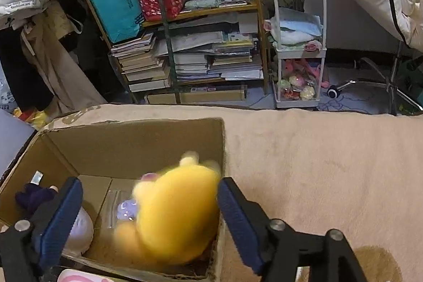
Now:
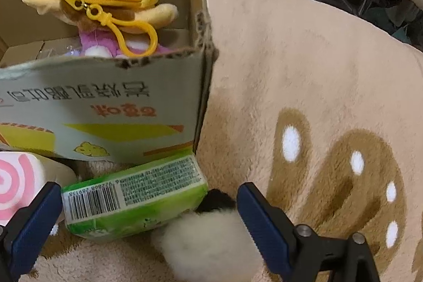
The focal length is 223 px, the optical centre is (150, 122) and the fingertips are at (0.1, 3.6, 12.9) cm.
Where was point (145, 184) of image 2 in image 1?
out of view
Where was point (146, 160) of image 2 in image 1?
out of view
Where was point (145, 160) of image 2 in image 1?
out of view
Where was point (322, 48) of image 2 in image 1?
[336, 175]
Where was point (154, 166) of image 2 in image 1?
out of view
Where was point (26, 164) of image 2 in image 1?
out of view
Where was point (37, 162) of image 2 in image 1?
out of view
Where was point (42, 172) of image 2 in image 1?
out of view
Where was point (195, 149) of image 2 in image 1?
out of view
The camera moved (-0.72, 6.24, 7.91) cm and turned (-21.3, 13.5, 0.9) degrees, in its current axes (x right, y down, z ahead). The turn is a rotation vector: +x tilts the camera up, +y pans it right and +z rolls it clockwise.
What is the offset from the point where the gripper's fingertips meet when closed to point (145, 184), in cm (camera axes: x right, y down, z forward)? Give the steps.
Same point in image 1: out of view, so can't triangulate
Depth ≈ 10.8 cm
Right of the camera = (x - centre x) * depth / focal length = (145 - 150) * 10.8 / 223 = -0.2 cm
Down from the camera = (y - centre y) * depth / focal length = (184 - 122) * 10.8 / 223 = 3.0 cm
From the fingertips = (right, down, depth) - fingertips = (-0.2, 3.0, 10.8) - (0.1, 3.6, 12.9) = (-0.3, -0.6, -2.1) cm
Would closing now pinch that exact spot? maybe
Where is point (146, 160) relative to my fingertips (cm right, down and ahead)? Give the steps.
Same point in image 1: out of view, so can't triangulate
Depth ≈ 14.4 cm
Right of the camera = (x - centre x) * depth / focal length = (146 - 150) * 14.4 / 223 = -0.3 cm
Down from the camera = (y - centre y) * depth / focal length = (160 - 122) * 14.4 / 223 = 2.5 cm
From the fingertips = (right, down, depth) - fingertips = (-0.3, 2.5, 14.4) - (0.1, 3.6, 12.9) = (-0.4, -1.1, 1.5) cm
Would closing now pinch that exact spot? no
